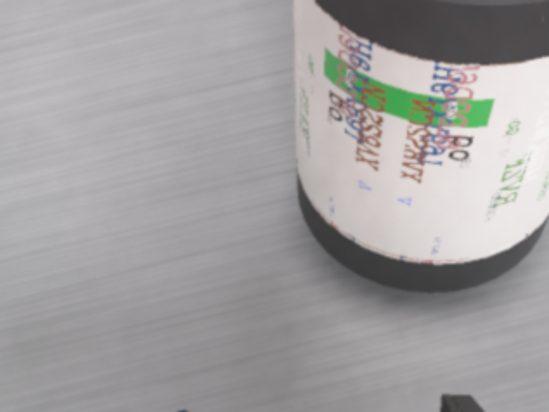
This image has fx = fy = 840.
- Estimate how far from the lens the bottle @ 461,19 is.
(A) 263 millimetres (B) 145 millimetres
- (B) 145 millimetres
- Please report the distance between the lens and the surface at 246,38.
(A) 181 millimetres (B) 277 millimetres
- (B) 277 millimetres
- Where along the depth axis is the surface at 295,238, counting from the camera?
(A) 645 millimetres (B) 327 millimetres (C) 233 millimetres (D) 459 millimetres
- (C) 233 millimetres
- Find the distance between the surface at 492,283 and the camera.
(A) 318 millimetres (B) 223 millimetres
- (B) 223 millimetres
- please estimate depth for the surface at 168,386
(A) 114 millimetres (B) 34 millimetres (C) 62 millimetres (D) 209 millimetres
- (D) 209 millimetres
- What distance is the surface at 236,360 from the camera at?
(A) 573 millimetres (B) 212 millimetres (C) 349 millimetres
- (B) 212 millimetres
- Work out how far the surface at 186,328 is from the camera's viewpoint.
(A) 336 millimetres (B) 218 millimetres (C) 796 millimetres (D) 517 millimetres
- (B) 218 millimetres
